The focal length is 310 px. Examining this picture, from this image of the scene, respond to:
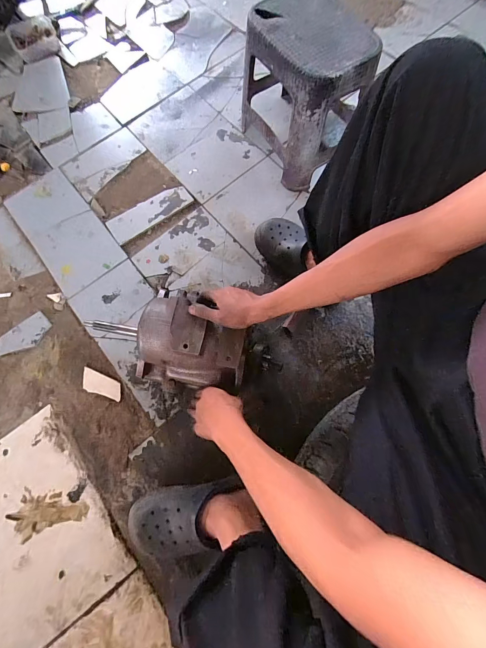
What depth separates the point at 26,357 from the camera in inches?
30.38

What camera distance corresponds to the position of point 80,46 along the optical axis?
3.285ft

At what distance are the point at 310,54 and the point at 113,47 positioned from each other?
84.3 centimetres

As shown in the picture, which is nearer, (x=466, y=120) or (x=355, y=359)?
(x=466, y=120)

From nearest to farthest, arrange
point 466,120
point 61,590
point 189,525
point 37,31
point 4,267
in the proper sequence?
point 466,120
point 189,525
point 61,590
point 4,267
point 37,31

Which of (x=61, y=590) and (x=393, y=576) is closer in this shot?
(x=393, y=576)

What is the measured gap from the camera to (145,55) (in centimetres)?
100.0

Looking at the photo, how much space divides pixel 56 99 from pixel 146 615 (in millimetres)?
1390

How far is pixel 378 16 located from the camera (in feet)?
3.366

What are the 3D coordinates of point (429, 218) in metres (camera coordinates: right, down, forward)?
(0.202, -0.116, 0.336)

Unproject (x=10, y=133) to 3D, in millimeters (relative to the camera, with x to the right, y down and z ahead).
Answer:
(-746, -615, 933)

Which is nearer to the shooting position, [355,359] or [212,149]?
[355,359]

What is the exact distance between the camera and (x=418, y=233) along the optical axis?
350 millimetres

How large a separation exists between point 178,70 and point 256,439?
1.168 m

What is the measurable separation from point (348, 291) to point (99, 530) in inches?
27.77

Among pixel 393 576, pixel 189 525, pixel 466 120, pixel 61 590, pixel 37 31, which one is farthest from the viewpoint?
pixel 37 31

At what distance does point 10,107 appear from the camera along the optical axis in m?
0.959

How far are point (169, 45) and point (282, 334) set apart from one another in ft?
3.517

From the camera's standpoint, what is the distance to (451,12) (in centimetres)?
101.0

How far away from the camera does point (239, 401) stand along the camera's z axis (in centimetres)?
52.3

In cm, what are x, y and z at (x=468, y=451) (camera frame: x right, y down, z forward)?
(23.6, 13.2, 34.8)

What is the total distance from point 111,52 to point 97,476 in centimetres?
132.3

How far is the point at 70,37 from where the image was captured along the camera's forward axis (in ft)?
3.303
